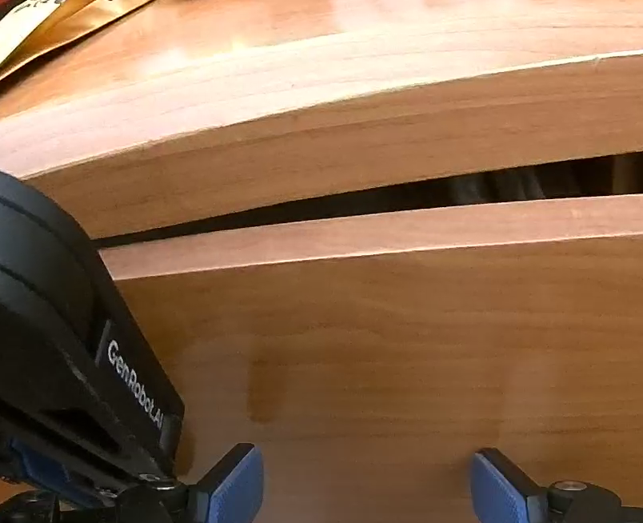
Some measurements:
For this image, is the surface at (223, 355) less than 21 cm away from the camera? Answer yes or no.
Yes
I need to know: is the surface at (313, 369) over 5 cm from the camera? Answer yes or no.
Yes
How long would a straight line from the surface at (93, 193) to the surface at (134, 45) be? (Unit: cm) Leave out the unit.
6.5
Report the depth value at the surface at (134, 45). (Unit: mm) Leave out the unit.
173
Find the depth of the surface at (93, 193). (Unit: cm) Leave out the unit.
13.3
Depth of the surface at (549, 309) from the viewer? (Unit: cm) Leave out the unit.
10.4
